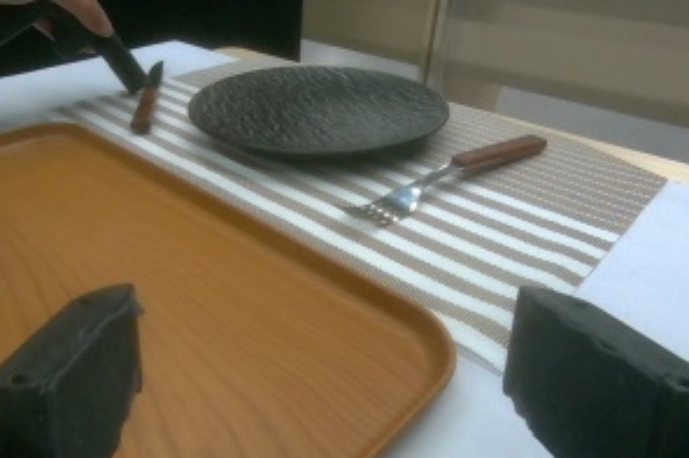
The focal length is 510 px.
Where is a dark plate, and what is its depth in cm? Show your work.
Location: (296, 110)
Endpoints: (189, 110), (448, 110)
Apparent size = 448 - 189 = 259 px
Physical size: about 20.5 cm
Distance = focal length * physical size / apparent size = 510 * 20.5 / 259 = 40.4 cm
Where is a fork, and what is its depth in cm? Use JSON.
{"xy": [394, 205], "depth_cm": 31.8}
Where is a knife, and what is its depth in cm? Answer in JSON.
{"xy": [147, 98], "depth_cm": 47.9}
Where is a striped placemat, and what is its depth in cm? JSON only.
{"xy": [510, 229], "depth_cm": 30.0}
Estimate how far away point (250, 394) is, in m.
0.20
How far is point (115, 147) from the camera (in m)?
0.37
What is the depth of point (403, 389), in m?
0.20
